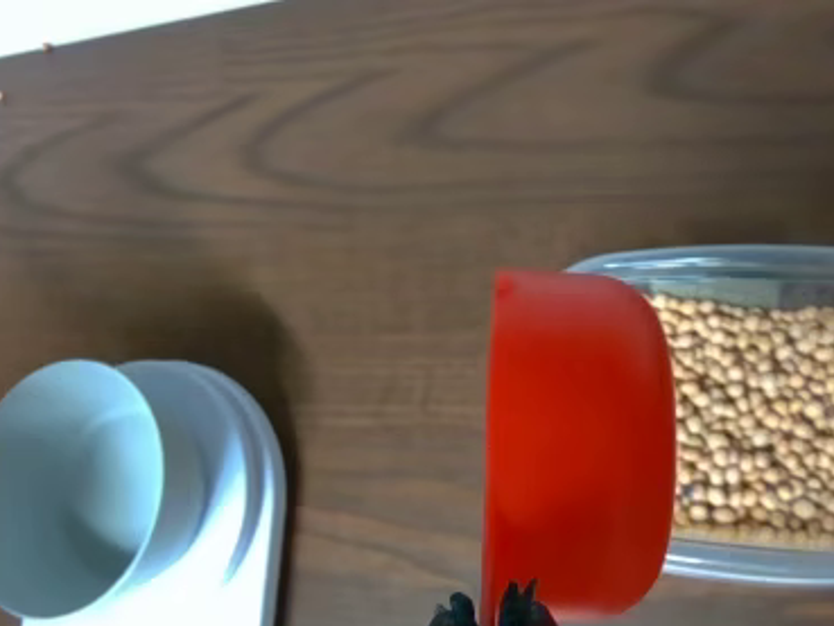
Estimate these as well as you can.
[request] Whats the length of the orange scoop @ (579,371)
A) 0.055m
B) 0.112m
[reply] A) 0.055m
[request] How much is the width of the orange scoop @ (579,371)?
A) 0.029m
B) 0.017m
[reply] A) 0.029m
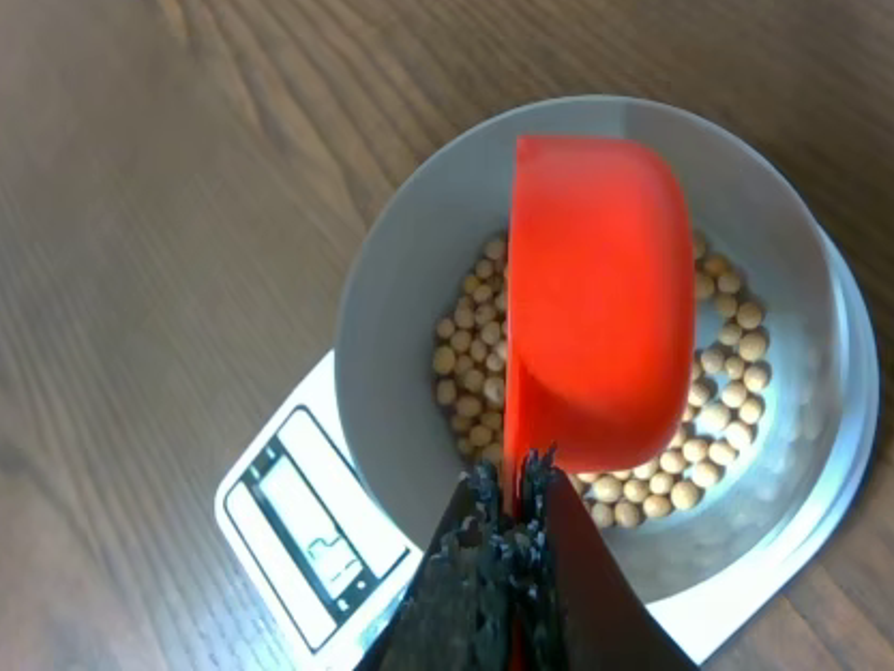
[request] Whats the length of the red-orange plastic scoop @ (601,260)
A) 0.089m
B) 0.035m
C) 0.056m
[reply] C) 0.056m
[request] How much is the width of the red-orange plastic scoop @ (601,260)?
A) 0.015m
B) 0.030m
[reply] B) 0.030m
